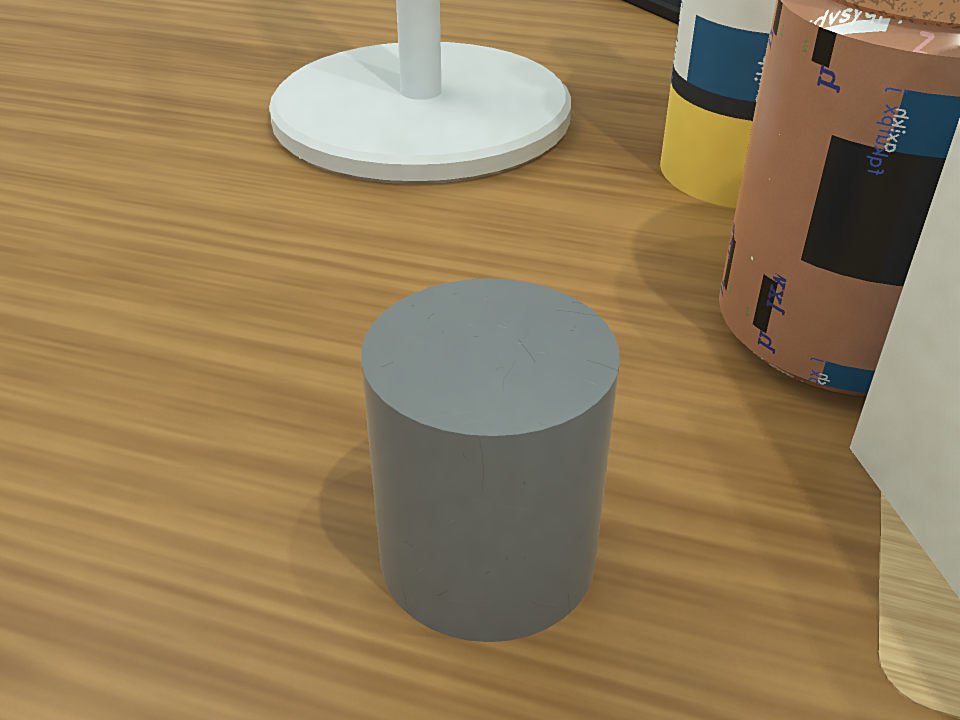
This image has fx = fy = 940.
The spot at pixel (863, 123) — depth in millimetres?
around 251 millimetres
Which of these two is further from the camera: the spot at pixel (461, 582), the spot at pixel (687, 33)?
the spot at pixel (687, 33)
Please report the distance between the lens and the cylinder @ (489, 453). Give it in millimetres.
around 192 millimetres
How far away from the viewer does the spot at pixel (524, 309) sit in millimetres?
around 225 millimetres
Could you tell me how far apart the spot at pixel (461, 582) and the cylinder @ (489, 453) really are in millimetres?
around 42 millimetres
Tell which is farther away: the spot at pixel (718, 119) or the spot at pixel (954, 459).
the spot at pixel (718, 119)
